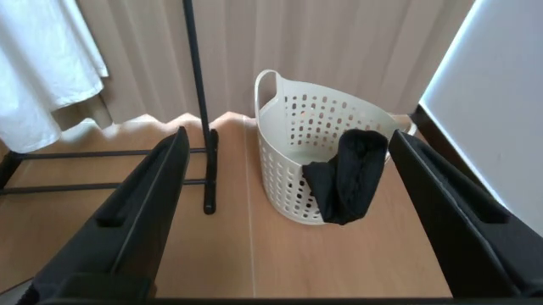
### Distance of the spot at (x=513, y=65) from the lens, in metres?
~0.868 meters

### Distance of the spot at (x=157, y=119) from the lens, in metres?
~1.195 meters

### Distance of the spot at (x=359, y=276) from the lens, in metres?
~0.811 meters

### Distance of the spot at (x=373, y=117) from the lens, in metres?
~0.876 meters

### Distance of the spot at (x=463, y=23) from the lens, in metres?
~1.032 meters

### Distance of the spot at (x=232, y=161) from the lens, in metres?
~1.104 meters

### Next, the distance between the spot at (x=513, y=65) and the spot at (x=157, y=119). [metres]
~1.306 meters

